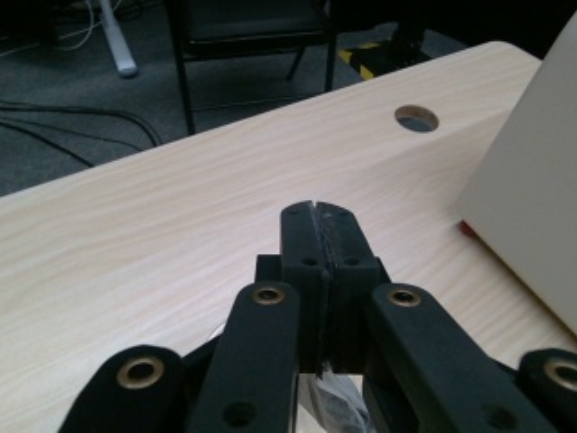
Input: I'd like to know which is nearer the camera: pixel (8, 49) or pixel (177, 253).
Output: pixel (177, 253)
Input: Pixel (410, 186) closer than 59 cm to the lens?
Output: yep
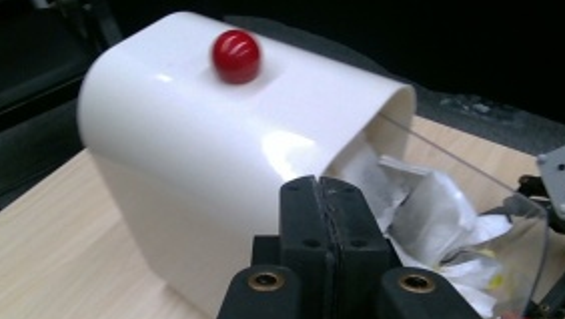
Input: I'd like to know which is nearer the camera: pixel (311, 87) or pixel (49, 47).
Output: pixel (311, 87)
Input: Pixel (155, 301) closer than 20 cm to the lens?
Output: nope
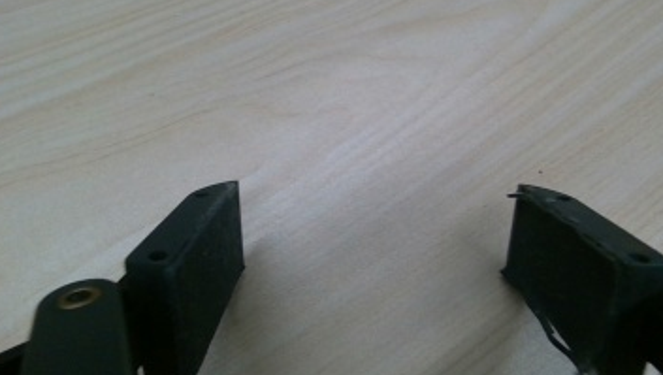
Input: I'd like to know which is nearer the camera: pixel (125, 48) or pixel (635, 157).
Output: pixel (635, 157)
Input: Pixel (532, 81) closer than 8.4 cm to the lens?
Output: nope
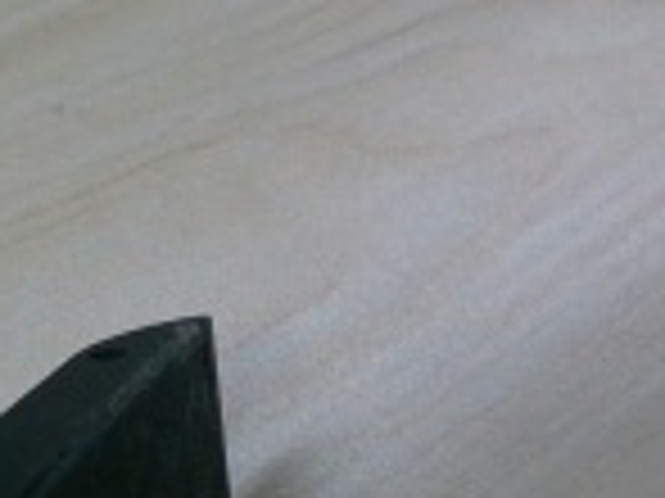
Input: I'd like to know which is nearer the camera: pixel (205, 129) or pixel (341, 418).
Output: pixel (341, 418)
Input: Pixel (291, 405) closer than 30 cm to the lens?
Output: yep
